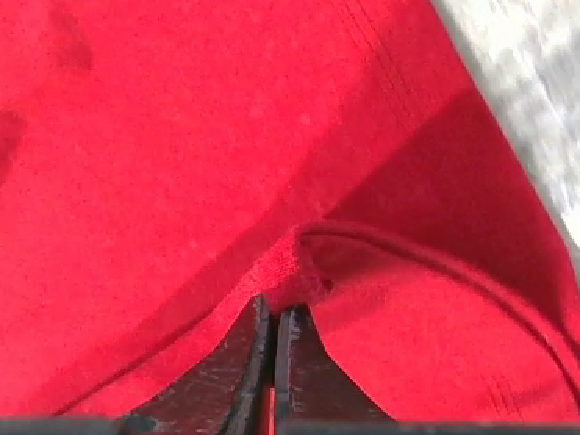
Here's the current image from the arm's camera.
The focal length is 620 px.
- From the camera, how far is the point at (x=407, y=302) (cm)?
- Approx. 19.9 cm
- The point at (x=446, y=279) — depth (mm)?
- Approx. 189 mm
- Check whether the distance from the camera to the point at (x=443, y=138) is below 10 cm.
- No
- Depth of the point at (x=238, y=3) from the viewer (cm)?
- Approx. 18.3 cm
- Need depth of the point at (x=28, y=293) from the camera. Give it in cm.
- Approx. 29.4 cm
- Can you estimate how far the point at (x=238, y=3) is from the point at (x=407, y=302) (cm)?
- Approx. 10.7 cm
